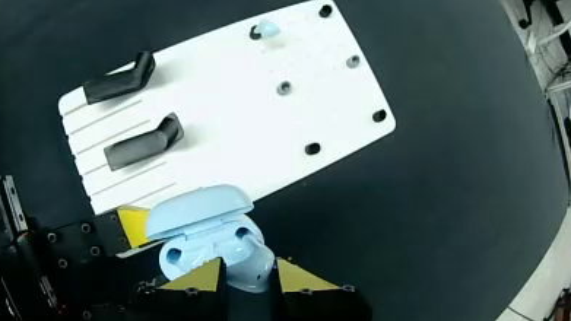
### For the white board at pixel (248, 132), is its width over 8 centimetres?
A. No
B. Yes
B.

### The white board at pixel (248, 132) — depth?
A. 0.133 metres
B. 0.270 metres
B.

